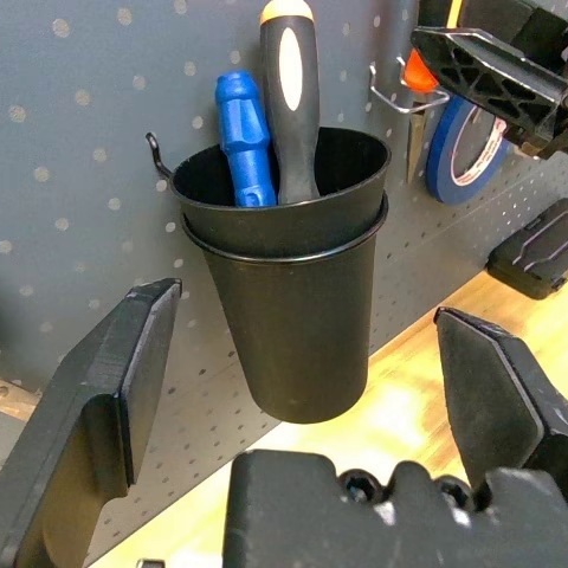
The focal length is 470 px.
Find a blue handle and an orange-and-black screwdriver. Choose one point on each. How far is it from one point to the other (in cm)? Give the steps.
Blue handle: at (246, 133), depth ≈ 19.5 cm
Orange-and-black screwdriver: at (291, 101), depth ≈ 19.1 cm
Offset in the image plane ≈ 2.2 cm
Depth offset = 19.5 − 19.1 = 0.4 cm
Distance = √(offset in the image plane² + depth offset²) = √(2.2² + 0.4²) = 2.2 cm
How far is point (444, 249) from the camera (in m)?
0.466
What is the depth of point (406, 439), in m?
0.436
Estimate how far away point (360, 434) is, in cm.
44.6
